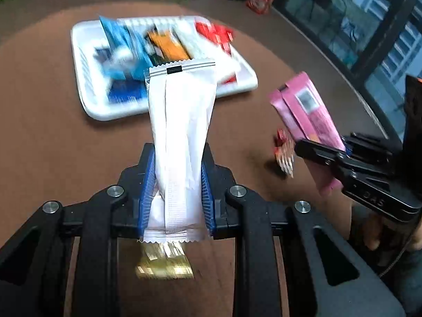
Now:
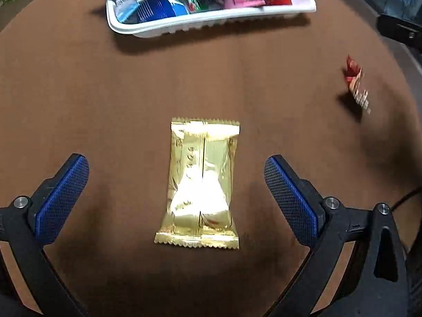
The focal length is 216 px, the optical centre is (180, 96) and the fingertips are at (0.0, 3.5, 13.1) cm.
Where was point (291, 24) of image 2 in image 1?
[234, 97]
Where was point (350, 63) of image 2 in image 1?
[280, 134]
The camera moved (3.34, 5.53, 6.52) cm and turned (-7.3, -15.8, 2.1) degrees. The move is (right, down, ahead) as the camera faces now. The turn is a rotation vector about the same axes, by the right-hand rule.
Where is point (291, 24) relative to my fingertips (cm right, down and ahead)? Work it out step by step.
Same point in image 1: (234, 97)
Lens distortion: too large to triangulate
Estimated depth: about 24.6 cm
Right of the camera: about 14.6 cm
Down from the camera: about -9.5 cm
Offset = (right, down, depth) - fingertips = (14.6, -9.5, 24.6) - (0.0, 3.5, 13.1) = (14.6, -13.0, 11.5) cm
Is that point where the fingertips would close? no
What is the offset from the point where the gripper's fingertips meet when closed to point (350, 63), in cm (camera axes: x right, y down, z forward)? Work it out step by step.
Same point in image 1: (280, 134)
Lens distortion: too large to triangulate
Estimated depth: about 20.2 cm
Right of the camera: about 20.9 cm
Down from the camera: about -4.1 cm
Offset = (right, down, depth) - fingertips = (20.9, -4.1, 20.2) - (0.0, 3.5, 13.1) = (20.9, -7.6, 7.1) cm
Is that point where the fingertips would close? no
